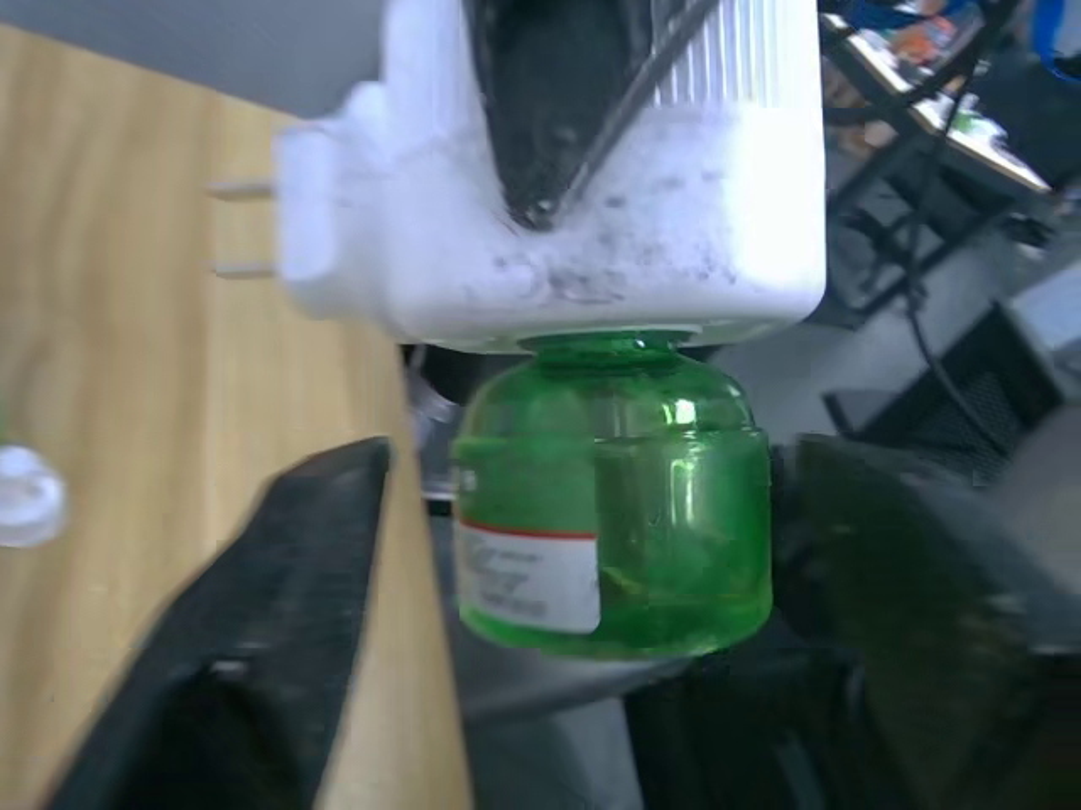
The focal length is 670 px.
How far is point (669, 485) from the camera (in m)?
0.078
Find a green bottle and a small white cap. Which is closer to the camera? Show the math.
Green bottle: pixel (613, 456), depth: about 7.6 cm
Small white cap: pixel (31, 488), depth: about 25.8 cm
Depths: 7.6 < 25.8
Closer to the camera: green bottle
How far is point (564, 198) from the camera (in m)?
0.062
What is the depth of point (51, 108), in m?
0.387
